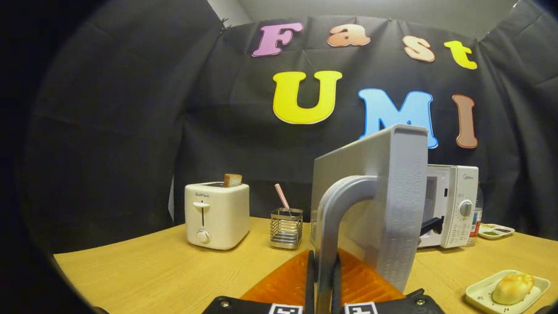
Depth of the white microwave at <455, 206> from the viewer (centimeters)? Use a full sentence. The camera sees the white microwave at <455, 206> at a depth of 31.8 centimeters.
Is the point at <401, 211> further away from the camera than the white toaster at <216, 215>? nope
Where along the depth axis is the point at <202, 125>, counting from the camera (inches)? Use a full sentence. In this image, the depth of the point at <202, 125> is roughly 36.5 inches.
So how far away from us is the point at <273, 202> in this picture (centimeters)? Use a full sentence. Measured from the camera, the point at <273, 202> is 81.2 centimeters away.
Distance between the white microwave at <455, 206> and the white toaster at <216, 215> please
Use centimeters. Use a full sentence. The actual distance between the white microwave at <455, 206> and the white toaster at <216, 215> is close to 54.7 centimeters.
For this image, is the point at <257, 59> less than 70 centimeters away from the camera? nope
